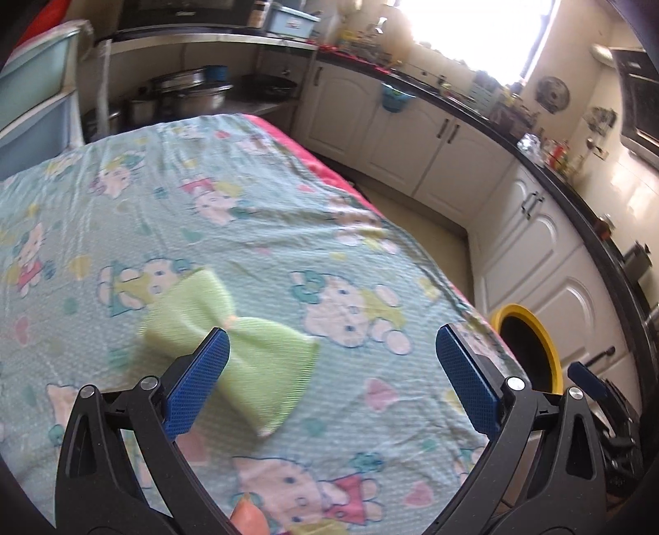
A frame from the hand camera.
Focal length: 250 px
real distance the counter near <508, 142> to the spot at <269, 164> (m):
1.331
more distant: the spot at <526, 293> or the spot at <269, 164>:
spot at <526, 293>
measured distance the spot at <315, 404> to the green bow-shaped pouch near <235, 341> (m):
0.083
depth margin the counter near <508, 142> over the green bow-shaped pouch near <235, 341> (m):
0.843
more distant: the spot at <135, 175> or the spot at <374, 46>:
spot at <374, 46>
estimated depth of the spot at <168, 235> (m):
0.240
